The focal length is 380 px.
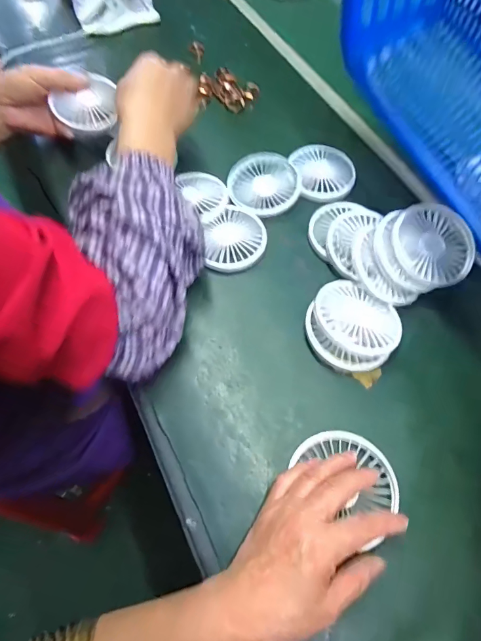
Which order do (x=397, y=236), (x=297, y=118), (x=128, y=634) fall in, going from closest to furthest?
(x=128, y=634) < (x=397, y=236) < (x=297, y=118)

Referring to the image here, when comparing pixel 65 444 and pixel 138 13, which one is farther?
pixel 138 13

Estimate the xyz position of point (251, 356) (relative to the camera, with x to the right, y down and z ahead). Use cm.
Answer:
(1.2, 3.6, 38.1)

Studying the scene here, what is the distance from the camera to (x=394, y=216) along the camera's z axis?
398mm

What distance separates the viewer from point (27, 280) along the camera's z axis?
0.757 ft

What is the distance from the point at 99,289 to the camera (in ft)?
0.901

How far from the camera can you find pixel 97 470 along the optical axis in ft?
1.630

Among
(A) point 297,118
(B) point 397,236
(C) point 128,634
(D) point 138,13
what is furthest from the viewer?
(D) point 138,13

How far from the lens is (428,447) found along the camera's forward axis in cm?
34.1

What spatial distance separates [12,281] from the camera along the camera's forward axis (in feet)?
0.740

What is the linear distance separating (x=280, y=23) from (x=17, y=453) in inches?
32.56

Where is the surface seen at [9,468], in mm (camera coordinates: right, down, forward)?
(-253, 162, 417)

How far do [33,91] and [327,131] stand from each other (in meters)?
0.382

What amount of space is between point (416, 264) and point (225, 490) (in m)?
0.291

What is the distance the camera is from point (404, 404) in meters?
0.361

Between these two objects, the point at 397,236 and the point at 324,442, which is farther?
the point at 397,236

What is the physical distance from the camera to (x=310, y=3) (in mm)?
727

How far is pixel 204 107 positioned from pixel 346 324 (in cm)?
40.1

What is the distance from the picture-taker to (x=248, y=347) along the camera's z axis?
0.385 m

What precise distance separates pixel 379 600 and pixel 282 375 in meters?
0.193

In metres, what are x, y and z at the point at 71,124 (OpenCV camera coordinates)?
(-0.207, -0.240, 0.465)

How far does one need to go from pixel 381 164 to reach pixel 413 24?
0.515 feet

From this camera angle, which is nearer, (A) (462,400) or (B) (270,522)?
(B) (270,522)
